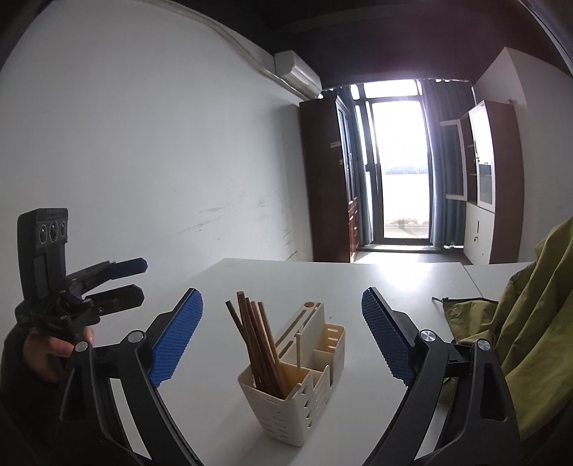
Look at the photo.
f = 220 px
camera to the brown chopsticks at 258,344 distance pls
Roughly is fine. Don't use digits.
Two hundred forty-three millimetres
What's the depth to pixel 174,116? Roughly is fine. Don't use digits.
Nine hundred four millimetres
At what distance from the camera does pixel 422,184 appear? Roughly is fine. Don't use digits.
Two thousand seven hundred thirty-seven millimetres
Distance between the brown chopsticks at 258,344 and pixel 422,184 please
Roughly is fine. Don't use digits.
Three thousand three hundred forty millimetres
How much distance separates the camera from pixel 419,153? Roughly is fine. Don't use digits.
Two thousand six hundred five millimetres
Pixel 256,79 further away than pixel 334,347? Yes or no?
Yes
